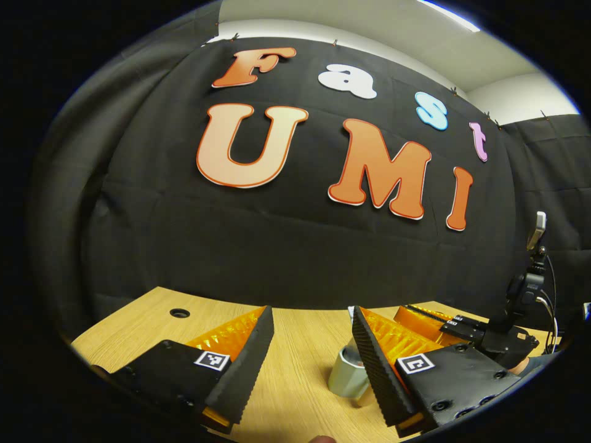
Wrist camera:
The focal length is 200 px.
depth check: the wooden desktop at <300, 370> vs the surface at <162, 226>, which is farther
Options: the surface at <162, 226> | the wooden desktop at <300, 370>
the surface at <162, 226>
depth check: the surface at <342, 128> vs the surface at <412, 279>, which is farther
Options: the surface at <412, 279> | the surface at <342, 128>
the surface at <412, 279>
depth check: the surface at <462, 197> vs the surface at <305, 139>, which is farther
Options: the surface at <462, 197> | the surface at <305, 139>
the surface at <462, 197>
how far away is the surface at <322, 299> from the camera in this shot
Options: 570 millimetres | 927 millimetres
570 millimetres
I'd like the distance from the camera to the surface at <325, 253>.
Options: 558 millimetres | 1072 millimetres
558 millimetres
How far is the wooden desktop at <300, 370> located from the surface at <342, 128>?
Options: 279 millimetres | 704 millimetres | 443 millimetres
704 millimetres
